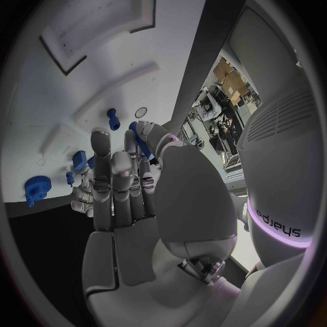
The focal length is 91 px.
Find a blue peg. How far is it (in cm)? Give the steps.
Position in the image: (113, 120)
Opposite edges: (111, 109), (116, 129)
Size in pixels = sqrt((116 - 111)^2 + (129 - 109)^2) = 21 px
Actual size ≈ 2.2 cm
Distance from the camera = focal length * actual size / size in pixels = 91 * 2.2 / 21 = 9.5 cm
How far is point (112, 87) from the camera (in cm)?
7.6
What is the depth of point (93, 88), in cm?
6.5
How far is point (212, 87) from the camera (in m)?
1.879
